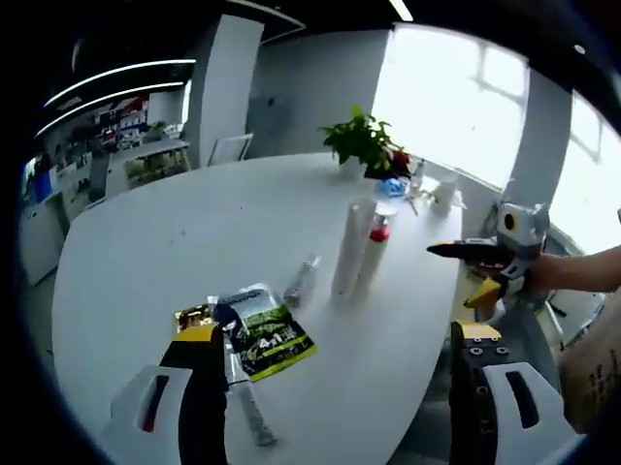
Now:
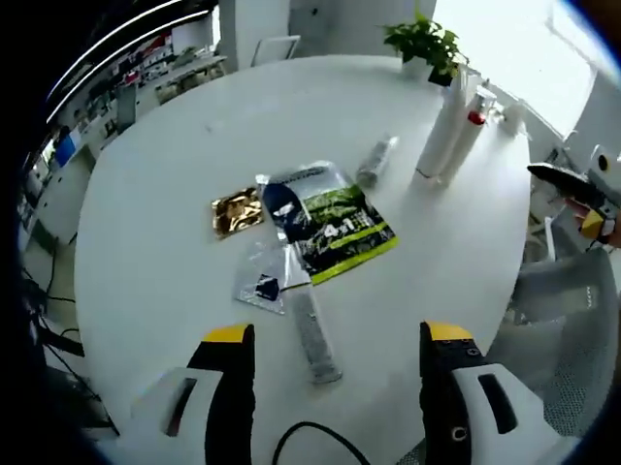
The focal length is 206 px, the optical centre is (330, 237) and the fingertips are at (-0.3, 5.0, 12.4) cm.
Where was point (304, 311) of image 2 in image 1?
[247, 399]
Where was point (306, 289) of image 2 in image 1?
[247, 384]
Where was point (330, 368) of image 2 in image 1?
[268, 435]
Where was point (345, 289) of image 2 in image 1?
[277, 384]
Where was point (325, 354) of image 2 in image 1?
[262, 425]
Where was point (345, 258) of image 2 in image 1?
[276, 362]
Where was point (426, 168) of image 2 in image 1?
[339, 286]
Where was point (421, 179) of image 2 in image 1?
[337, 295]
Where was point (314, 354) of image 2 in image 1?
[255, 426]
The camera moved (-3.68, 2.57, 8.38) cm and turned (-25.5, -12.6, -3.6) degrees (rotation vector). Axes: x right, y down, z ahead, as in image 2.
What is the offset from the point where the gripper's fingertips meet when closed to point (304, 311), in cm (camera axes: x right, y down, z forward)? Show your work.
Match in image 1: (247, 399)
Lens distortion: too large to triangulate
Depth ≈ 15.1 cm
Right of the camera ≈ -2.0 cm
Down from the camera ≈ 5.7 cm
From the fingertips = (right, down, depth) − fingertips = (-2.0, 5.7, 15.1) − (-0.3, 5.0, 12.4) = (-1.7, 0.7, 2.7) cm
Between the fingers? no
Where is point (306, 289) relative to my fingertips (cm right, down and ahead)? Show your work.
Match in image 1: (247, 384)
Lens distortion: too large to triangulate
Depth ≈ 15.9 cm
Right of the camera = (x − centre x) × depth / focal length = (306 − 330) × 15.9 / 206 = -1.9 cm
Down from the camera = (y − centre y) × depth / focal length = (289 − 237) × 15.9 / 206 = 4.0 cm
From the fingertips = (right, down, depth) − fingertips = (-1.9, 4.0, 15.9) − (-0.3, 5.0, 12.4) = (-1.6, -1.0, 3.5) cm
Between the fingers? no
